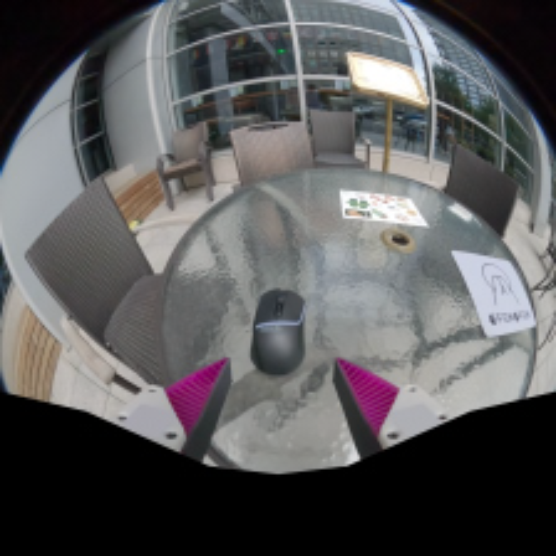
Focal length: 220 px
Prompt: Okay, the surface at (249, 204) versus the surface at (269, 259): which one's closer to the camera?
Response: the surface at (269, 259)

Prompt: What distance separates the surface at (152, 212) from the surface at (279, 306)? No need to be exact.
Response: roughly 293cm

Prompt: what is distance of the surface at (450, 336) to the camera
No need to be exact.
Response: roughly 23cm

